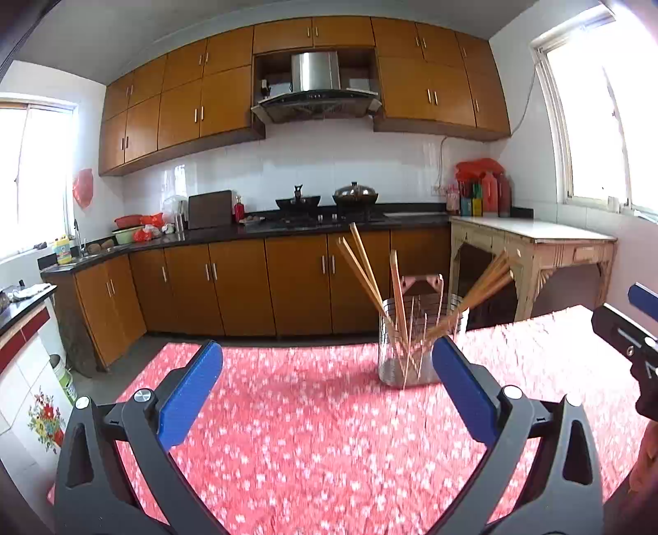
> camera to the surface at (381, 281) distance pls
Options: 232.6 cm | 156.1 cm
156.1 cm
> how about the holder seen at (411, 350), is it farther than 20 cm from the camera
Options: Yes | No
Yes
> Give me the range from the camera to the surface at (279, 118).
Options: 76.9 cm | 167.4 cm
167.4 cm
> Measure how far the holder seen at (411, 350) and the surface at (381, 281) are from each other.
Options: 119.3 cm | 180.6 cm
119.3 cm
